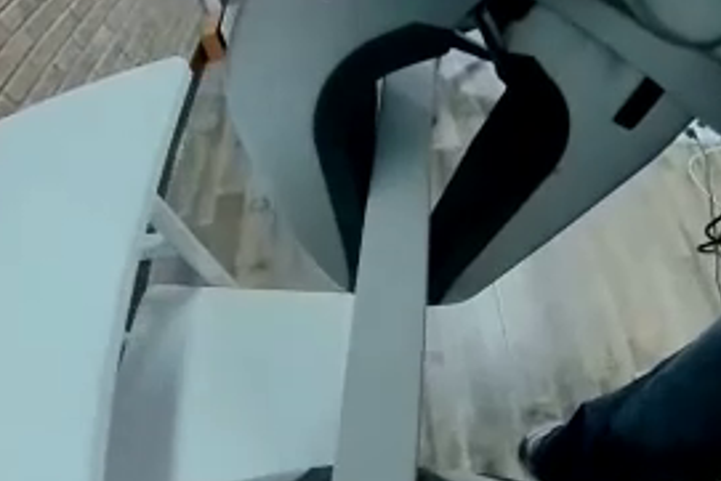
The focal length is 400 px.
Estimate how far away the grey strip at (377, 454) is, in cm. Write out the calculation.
True size ~ 1.8 cm
Opposite edges: (336, 450), (416, 458)
Size in pixels = sqrt((416 - 336)**2 + (458 - 450)**2) = 80 px
Distance = focal length * true size / size in pixels = 400 * 1.8 / 80 = 9.0 cm
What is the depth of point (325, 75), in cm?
7.5
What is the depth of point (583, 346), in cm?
88.8
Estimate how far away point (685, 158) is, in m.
1.093
